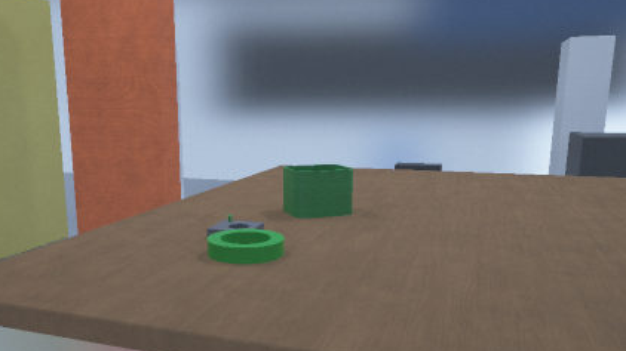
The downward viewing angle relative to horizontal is 8 deg.
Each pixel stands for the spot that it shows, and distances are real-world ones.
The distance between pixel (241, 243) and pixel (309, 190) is 10 inches.
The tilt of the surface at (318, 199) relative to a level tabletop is 90 deg.
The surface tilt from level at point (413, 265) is 0 deg.
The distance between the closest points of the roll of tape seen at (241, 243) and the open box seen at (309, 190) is 8 inches.
